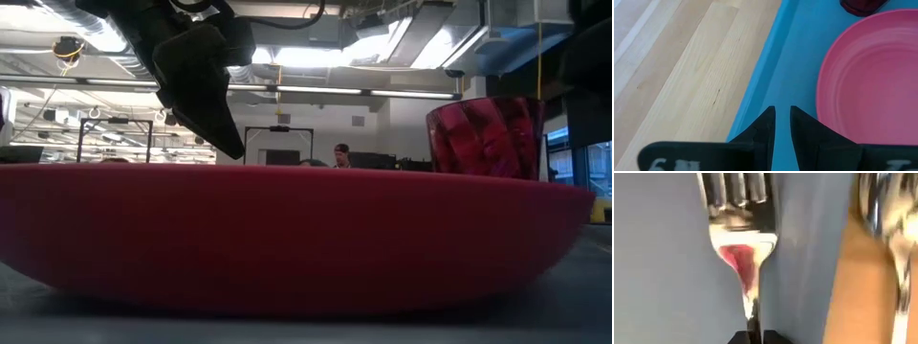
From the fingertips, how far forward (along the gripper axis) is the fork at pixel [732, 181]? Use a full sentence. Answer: Along where the gripper points, the separation between its tips and the fork at pixel [732, 181] is 0.8 cm.
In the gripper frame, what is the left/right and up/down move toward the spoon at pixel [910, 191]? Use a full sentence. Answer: The in-plane displacement between the gripper axis and the spoon at pixel [910, 191] amounts to 4.7 cm right and 5.3 cm up.
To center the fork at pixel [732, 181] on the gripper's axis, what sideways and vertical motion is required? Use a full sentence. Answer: Lining up the fingers on the fork at pixel [732, 181] means moving them 1.0 cm left and 5.5 cm up.
